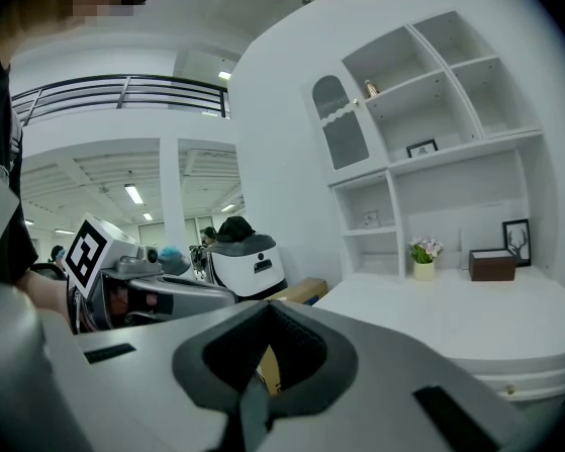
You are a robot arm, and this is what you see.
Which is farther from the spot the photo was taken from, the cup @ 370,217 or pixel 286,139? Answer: pixel 286,139
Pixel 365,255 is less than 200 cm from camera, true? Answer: yes
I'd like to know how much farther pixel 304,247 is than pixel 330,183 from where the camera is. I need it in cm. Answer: 52.1
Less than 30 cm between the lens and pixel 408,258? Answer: no
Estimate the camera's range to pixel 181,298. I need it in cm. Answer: 11.6
